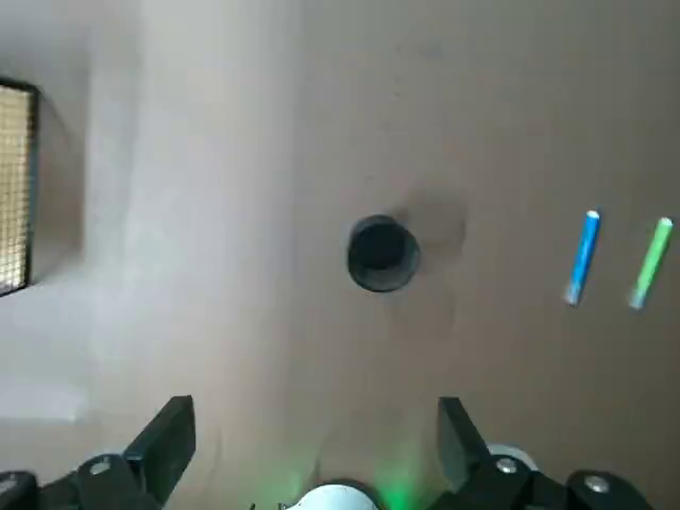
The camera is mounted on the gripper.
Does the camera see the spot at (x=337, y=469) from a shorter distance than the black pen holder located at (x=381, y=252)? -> no
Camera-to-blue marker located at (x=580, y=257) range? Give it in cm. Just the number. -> 59.2
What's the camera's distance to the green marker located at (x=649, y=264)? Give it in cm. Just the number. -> 58.8
